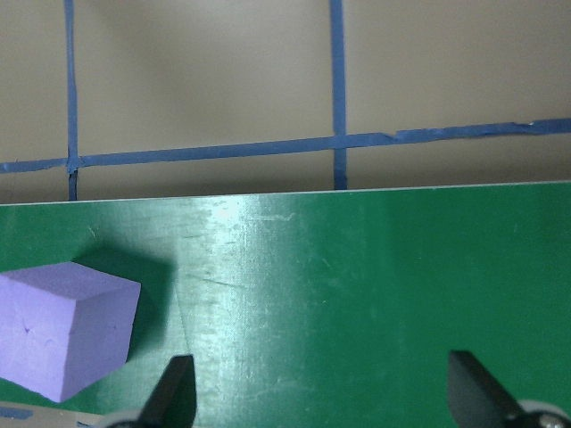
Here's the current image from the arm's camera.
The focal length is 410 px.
At what distance from the camera does the spot at [123, 17] appear? Report lengths in m. No need to be exact. Just the number.
Answer: 0.36
which of the spot at [376, 161] and the spot at [337, 258] does the camera see from farther away
Answer: spot at [376, 161]
Quick check: how far is the spot at [66, 365] from the spot at [250, 290]? Report lengths in m. No need to be exact. Just the number.
Answer: 0.11
Distance between the spot at [198, 180] and the spot at [123, 17] please
Report lengths in m. No need to be exact. Just the number.
Answer: 0.16
Tell me if the spot at [250, 290] is farther away than the spot at [198, 180]. Yes or no?
Answer: No
